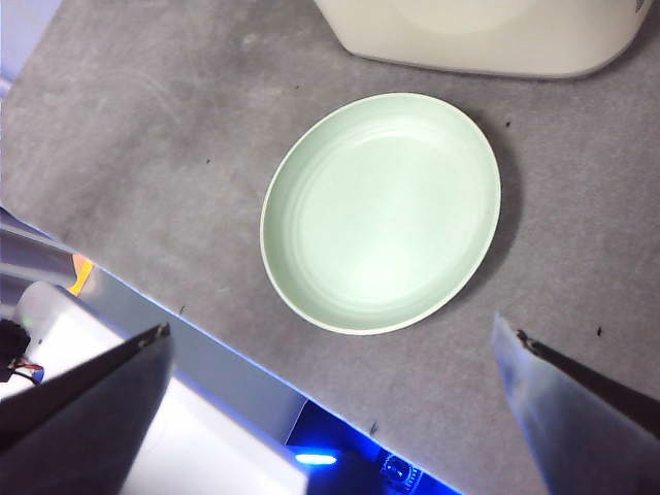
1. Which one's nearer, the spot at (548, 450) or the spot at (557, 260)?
It's the spot at (548, 450).
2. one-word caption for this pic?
Tableware
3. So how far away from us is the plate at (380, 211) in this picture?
The plate at (380, 211) sits about 380 mm away.
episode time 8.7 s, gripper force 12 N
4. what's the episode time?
8.7 s
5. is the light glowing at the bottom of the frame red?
Blue
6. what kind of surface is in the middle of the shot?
A flat, matte grey surface with a few small dark specks on it.
